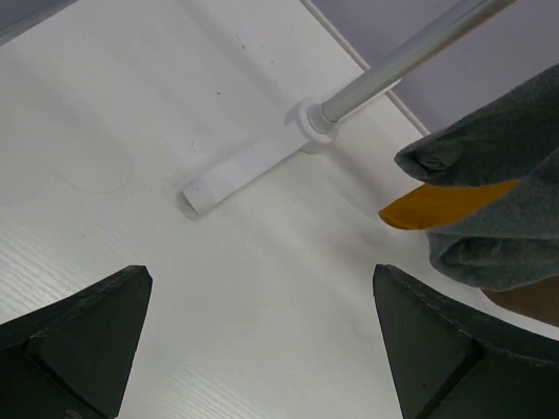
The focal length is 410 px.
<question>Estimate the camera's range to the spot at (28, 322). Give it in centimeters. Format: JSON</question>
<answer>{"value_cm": 9.1}</answer>
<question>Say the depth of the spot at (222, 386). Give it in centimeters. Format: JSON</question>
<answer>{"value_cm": 33.8}</answer>
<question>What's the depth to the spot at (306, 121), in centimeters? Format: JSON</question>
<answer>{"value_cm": 45.0}</answer>
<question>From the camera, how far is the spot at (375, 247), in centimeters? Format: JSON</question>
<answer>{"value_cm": 48.0}</answer>
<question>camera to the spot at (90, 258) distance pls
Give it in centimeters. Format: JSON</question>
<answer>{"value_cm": 31.8}</answer>
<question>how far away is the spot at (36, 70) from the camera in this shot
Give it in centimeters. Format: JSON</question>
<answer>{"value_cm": 34.4}</answer>
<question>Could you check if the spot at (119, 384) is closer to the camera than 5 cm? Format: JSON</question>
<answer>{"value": false}</answer>
